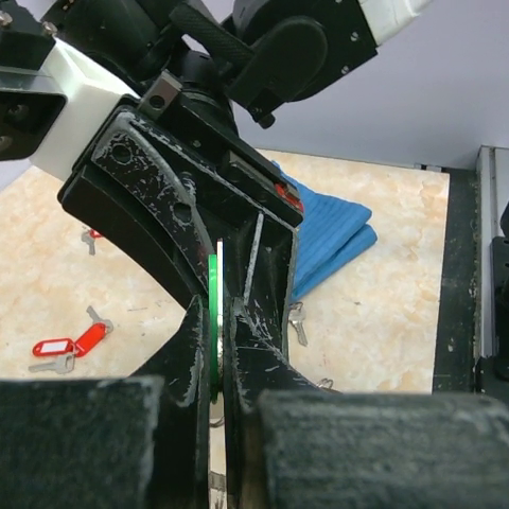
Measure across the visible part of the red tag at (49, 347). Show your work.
Real span: about 4.8 cm
Opposite edges: (33, 349), (73, 345)
Span in the image = sqrt((73 - 33)^2 + (349 - 345)^2) = 40 px
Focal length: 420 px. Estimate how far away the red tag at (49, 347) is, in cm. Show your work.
Distance from the camera = focal length * real span / span in the image = 420 * 4.8 / 40 = 50.4 cm
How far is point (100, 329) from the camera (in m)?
0.483
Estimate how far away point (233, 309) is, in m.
0.133
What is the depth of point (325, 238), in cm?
50.5
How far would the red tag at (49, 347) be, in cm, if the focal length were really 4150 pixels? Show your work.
Distance from the camera = focal length * real span / span in the image = 4150 * 4.8 / 40 = 498.0 cm
